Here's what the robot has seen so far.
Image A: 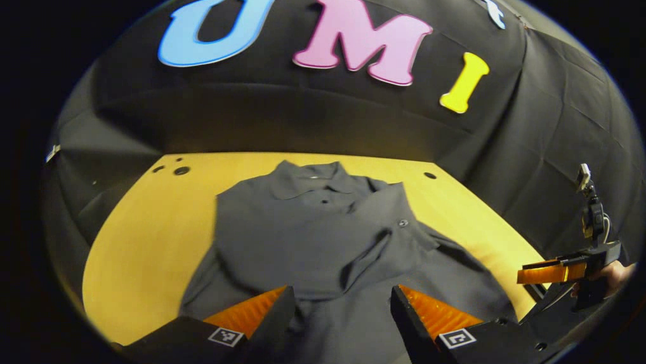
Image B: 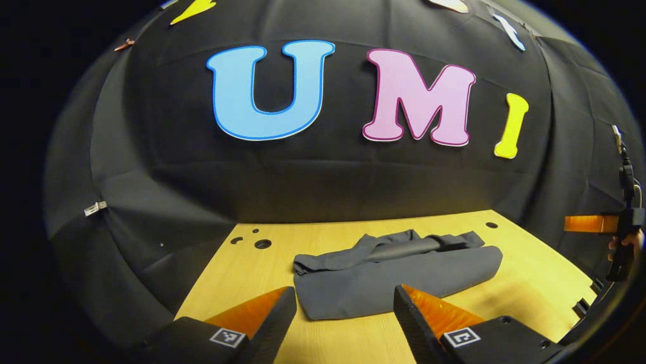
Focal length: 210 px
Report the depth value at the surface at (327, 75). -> 18.1 in
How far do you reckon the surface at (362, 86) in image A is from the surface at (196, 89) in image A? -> 18.3 in
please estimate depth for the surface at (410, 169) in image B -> 22.8 in
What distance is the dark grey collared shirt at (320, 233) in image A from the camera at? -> 13.1 in
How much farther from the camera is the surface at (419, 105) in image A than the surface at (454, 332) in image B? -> 20.9 in
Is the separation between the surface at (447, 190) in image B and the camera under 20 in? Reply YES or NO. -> NO
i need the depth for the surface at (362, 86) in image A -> 20.4 in
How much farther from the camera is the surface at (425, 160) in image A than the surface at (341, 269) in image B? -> 13.5 in
